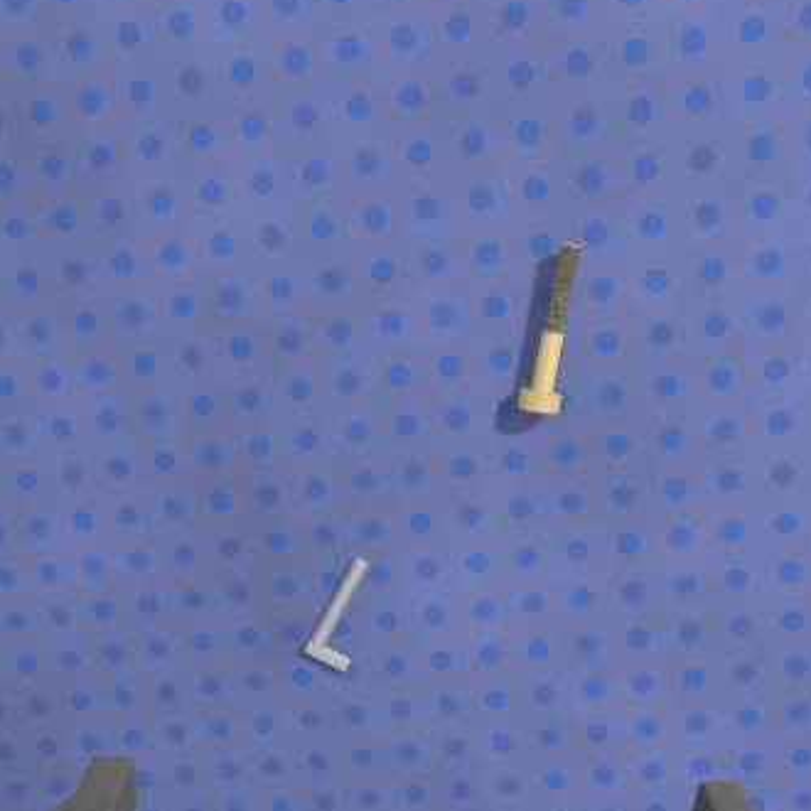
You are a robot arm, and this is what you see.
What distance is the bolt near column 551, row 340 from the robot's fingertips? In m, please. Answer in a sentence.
Measured from the fingertips, the bolt near column 551, row 340 is 0.141 m away.
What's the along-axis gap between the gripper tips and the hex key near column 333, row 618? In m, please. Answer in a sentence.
Moving straight along its axis, the tool tip reaches the level of the hex key near column 333, row 618 after 0.120 m.
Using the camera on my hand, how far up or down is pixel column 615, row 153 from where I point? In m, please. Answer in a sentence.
In the eye-in-hand camera, the up/down gap between the gripper's aim and pixel column 615, row 153 is 0.082 m up.
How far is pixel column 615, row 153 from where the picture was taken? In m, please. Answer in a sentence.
From the lens, pixel column 615, row 153 is about 0.226 m away.
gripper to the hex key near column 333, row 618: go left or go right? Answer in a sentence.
The hex key near column 333, row 618 lies to the gripper's left.
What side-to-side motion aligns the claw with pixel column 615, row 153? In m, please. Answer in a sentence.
The sideways correction needed to align the end effector with pixel column 615, row 153 is 0.057 m right.
